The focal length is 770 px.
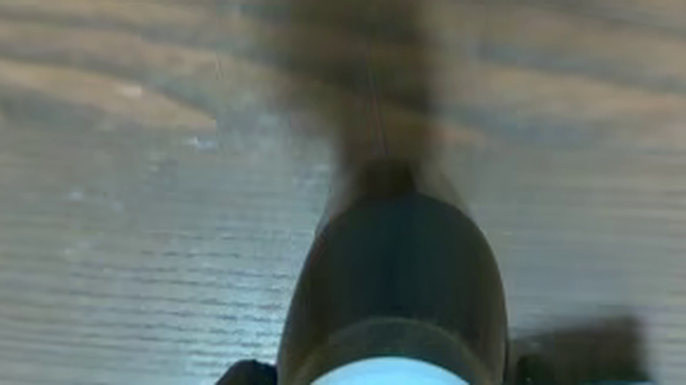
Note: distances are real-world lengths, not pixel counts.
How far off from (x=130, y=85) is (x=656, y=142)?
0.473ft

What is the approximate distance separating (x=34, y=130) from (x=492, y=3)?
13.0cm

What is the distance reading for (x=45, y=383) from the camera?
219 millimetres

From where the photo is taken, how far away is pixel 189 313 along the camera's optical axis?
0.705ft

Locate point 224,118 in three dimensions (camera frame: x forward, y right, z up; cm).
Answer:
(20.9, -3.2, 2.0)

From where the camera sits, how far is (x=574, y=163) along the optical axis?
20.5cm

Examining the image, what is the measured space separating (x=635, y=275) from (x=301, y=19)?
0.376 ft

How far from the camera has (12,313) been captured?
0.217 m

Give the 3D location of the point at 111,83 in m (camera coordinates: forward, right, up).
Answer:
(0.209, -0.063, 0.030)

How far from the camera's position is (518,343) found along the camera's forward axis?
0.211 metres

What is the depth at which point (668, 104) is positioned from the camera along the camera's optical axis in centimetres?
20.2

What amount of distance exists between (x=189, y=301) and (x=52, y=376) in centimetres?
4.4

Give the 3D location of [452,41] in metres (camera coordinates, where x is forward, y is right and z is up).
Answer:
(0.203, 0.030, 0.041)

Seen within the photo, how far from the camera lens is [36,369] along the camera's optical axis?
8.61 inches

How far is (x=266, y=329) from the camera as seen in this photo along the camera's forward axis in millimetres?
214

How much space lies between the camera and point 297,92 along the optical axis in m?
0.207

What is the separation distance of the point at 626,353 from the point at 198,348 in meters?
0.117
